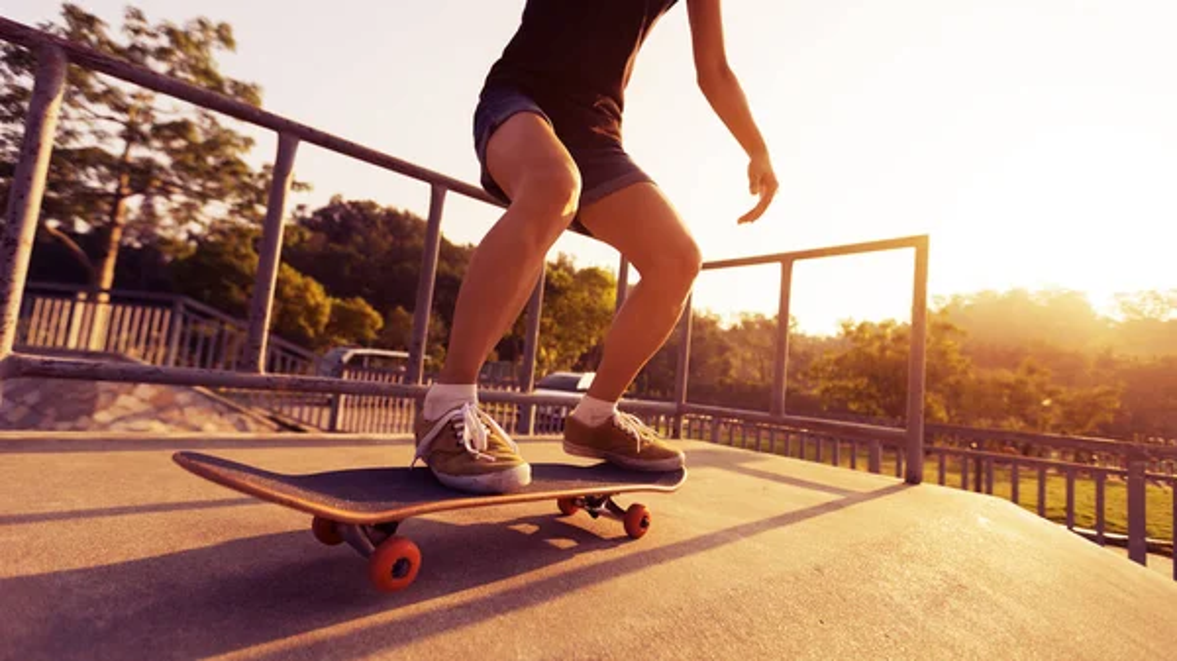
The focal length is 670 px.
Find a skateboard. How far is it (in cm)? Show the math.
Pixel: (420, 495)
Opposite edges: (173, 459), (683, 479)
Size in the image = √((683 - 173)² + (479 - 459)²) = 510 px
Physical size ≈ 71.5 cm
Distance = focal length · physical size / size in the image = 670 · 71.5 / 510 = 93.9 cm
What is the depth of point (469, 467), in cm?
102.7
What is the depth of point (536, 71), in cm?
134.5
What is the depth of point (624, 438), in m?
1.38
